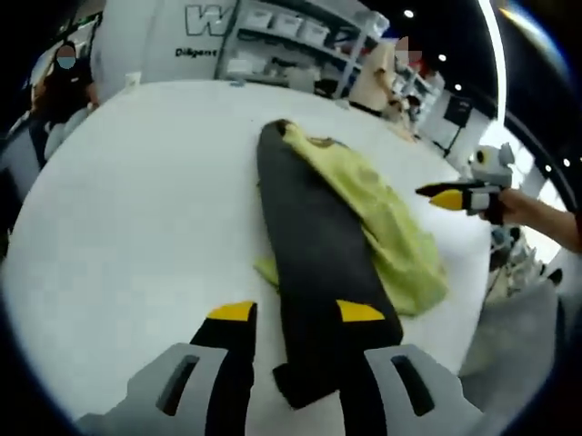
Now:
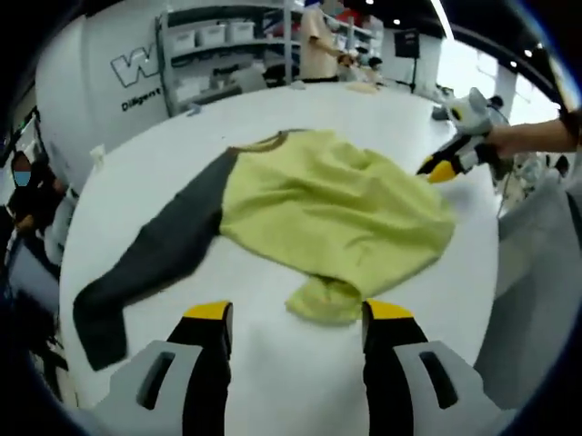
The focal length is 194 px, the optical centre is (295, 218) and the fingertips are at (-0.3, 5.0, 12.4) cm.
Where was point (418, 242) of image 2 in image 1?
[406, 288]
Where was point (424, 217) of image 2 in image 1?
[420, 266]
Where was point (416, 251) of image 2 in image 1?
[402, 295]
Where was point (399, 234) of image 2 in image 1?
[392, 271]
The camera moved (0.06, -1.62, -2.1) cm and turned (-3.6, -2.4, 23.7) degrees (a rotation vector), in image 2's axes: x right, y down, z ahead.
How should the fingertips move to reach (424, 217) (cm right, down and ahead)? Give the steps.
Same point in image 1: (420, 266)
Lens distortion: noticeable, but triangulation still works here
Corrected for the turn = (420, 266) rotated by (3.6, 2.4, -23.7) degrees = (438, 198)
Shift in y = 198 - 217 = -19 px
Pixels from centre = 198 - 218 = -20 px
Depth = (focal length · move down - pixels from centre · move ahead) / shift = (194 · (-1.62) - (-20) · (-2.1)) / (-19) = (-314.28 - 42) / (-19) = -356.28 / (-19) = 18.8 cm
Right of the camera ≈ 14.9 cm
Down from the camera ≈ -0.1 cm
From the fingertips = (right, down, depth) - fingertips = (14.9, -0.1, 18.8) - (-0.3, 5.0, 12.4) = (15.2, -5.1, 6.4) cm
Would closing now pinch that exact spot? no
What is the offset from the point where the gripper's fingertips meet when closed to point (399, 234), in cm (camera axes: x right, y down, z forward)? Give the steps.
Same point in image 1: (392, 271)
Lens distortion: too large to triangulate
Depth ≈ 19.0 cm
Right of the camera ≈ 11.4 cm
Down from the camera ≈ 1.8 cm
From the fingertips = (right, down, depth) - fingertips = (11.4, 1.8, 19.0) - (-0.3, 5.0, 12.4) = (11.7, -3.2, 6.6) cm
Would closing now pinch that exact spot? no
